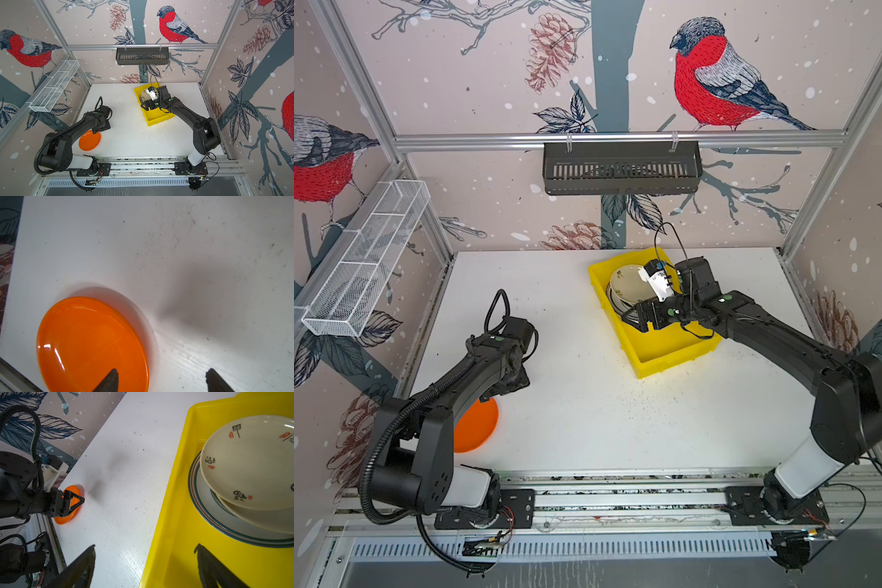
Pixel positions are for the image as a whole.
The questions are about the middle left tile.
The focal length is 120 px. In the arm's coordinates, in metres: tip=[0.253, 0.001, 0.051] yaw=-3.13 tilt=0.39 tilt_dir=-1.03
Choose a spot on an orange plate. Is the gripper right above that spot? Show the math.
Orange plate: at (84, 349)
Going straight down, the gripper lands at: (168, 347)
Gap right in the picture ≈ -0.107 m
Gap up in the picture ≈ -0.011 m
Picture right, in the arm's axes = (cos(yaw), sin(yaw)) = (cos(-3.13), sin(-3.13)) = (-1.000, -0.012)
Picture up, in the arm's axes = (-sin(yaw), cos(yaw)) = (0.012, -1.000)
Move = gap right · picture right + gap up · picture up = -0.107 · (-1.000, -0.012) + (-0.011) · (0.012, -1.000) = (0.107, 0.012) m
Goal = tip + move = (0.253, 0.001) + (0.107, 0.012) = (0.360, 0.013) m
Length of the move = √(0.107² + 0.012²) = 0.108 m
Lined up (within 0.02 m)? 0.108 ≥ 0.02, so no
